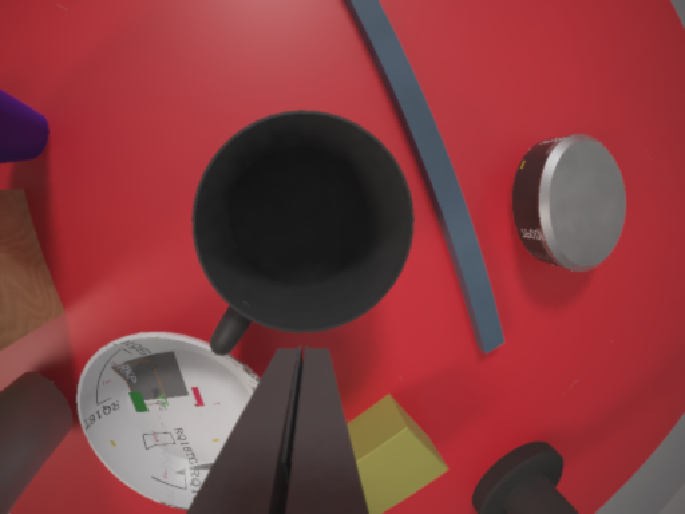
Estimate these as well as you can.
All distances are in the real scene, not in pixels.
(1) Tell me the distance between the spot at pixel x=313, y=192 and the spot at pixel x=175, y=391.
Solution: 14 cm
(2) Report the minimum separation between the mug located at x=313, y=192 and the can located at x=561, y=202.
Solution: 9 cm
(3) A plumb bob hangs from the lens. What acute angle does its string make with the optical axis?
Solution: 13°
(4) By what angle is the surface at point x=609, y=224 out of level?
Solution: 0°
